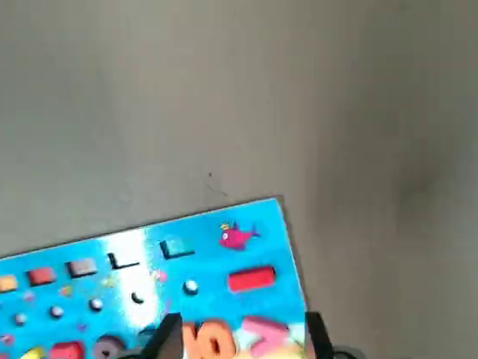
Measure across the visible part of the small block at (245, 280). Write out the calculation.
True span ≈ 3.6 cm
Edge pixels: (227, 284), (275, 274)
Apparent span = √((275 - 227)² + (284 - 274)²) = 49 px
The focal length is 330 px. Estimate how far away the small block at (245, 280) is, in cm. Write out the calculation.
Distance from the camera = focal length · true span / apparent span = 330 · 3.6 / 49 = 24.2 cm
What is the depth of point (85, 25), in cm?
22.3
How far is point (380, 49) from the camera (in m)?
0.207
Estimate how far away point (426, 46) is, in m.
0.204
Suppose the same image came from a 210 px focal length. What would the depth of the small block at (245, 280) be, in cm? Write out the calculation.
Distance from the camera = focal length · true span / apparent span = 210 · 3.6 / 49 = 15.4 cm
